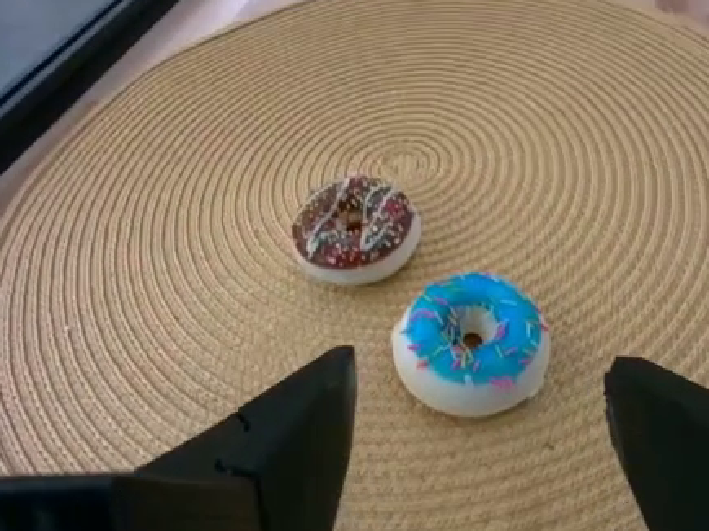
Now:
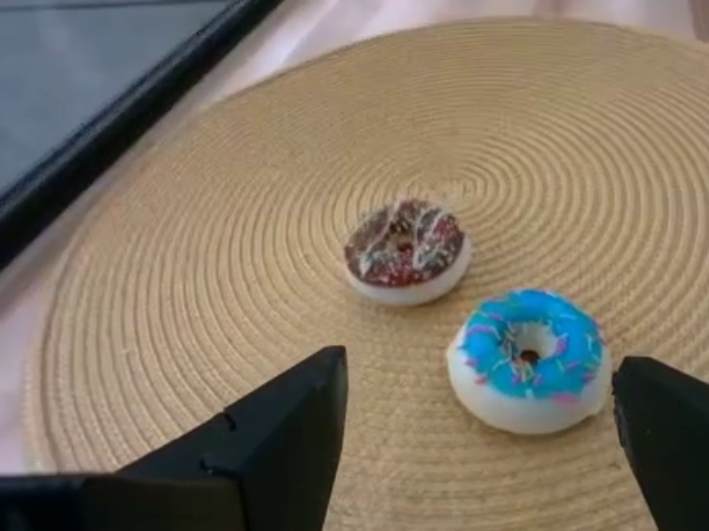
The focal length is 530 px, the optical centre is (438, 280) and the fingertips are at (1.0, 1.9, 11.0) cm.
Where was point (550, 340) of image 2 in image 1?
[491, 325]
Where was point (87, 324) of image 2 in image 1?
[26, 299]
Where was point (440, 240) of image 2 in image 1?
[389, 220]
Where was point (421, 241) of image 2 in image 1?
[369, 221]
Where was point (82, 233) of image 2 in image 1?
[19, 199]
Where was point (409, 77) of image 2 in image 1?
[365, 38]
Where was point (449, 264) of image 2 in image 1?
[396, 245]
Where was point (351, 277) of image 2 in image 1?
[299, 257]
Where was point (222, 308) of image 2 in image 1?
[169, 285]
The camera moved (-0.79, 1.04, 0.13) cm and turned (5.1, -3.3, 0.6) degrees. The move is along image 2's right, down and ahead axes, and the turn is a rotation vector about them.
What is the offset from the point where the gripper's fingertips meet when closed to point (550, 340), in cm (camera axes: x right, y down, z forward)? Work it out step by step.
Same point in image 1: (491, 325)
Lens distortion: small
Without the rotation = (491, 325) rotated by (-5.1, 3.3, -0.6) degrees = (524, 373)
Shift in y = 373 - 340 = 33 px
Pixels from centre = 373 - 280 = 93 px
Depth = (focal length * move down - pixels from centre * move ahead) / shift = (530 * 1.04 - 93 * 0.13) / 33 = (551.2 - 12.09) / 33 = 539.11 / 33 = 16.3 cm
Right of the camera = (x - centre x) * depth / focal length = (550 - 438) * 16.3 / 530 = 3.4 cm
Down from the camera = (y - centre y) * depth / focal length = (340 - 280) * 16.3 / 530 = 1.8 cm
Offset = (right, down, depth) - fingertips = (3.4, 1.8, 16.3) - (1.0, 1.9, 11.0) = (2.4, -0.1, 5.3) cm
Between the fingers? no
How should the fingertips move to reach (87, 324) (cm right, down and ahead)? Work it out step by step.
Same point in image 1: (26, 299)
Lens distortion: small
Without the rotation = (26, 299) rotated by (-5.1, 3.3, -0.6) degrees = (71, 349)
Shift in y = 349 - 324 = 25 px
Pixels from centre = 349 - 280 = 69 px
Depth = (focal length * move down - pixels from centre * move ahead) / shift = (530 * 1.04 - 69 * 0.13) / 25 = (551.2 - 8.97) / 25 = 542.23 / 25 = 21.7 cm
Right of the camera ~ -14.6 cm
Down from the camera ~ 1.9 cm
Offset = (right, down, depth) - fingertips = (-14.6, 1.9, 21.7) - (1.0, 1.9, 11.0) = (-15.6, 0.0, 10.7) cm
Between the fingers? no
